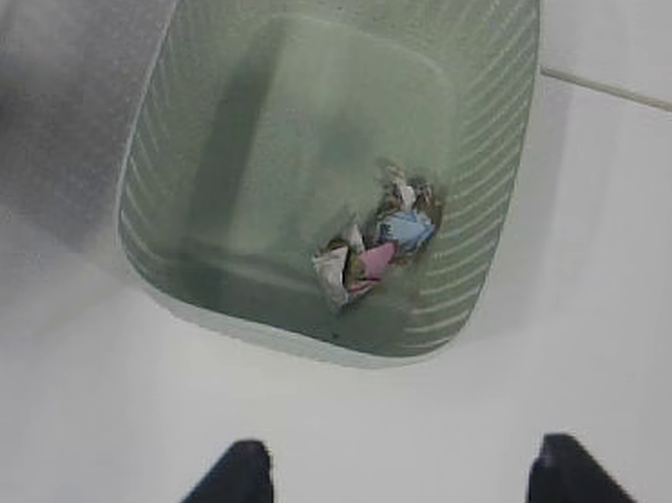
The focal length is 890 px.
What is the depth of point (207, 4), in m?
0.402
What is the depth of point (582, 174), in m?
0.488
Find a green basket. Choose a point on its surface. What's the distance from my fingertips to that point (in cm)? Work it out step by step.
Where the fingertips would meet: pixel (398, 462), depth ≈ 12.1 cm
Green basket: pixel (343, 38), depth ≈ 47.9 cm
Forward = object depth - fingertip depth = 47.9 - 12.1 = 35.8 cm
Right of the fingertips ≈ -3.3 cm
Down from the fingertips ≈ -15.3 cm
Straight-line distance = √(forward² + right² + down²) = √(35.8² + (-3.3)² + (-15.3)²) = 39.1 cm
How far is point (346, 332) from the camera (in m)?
0.435
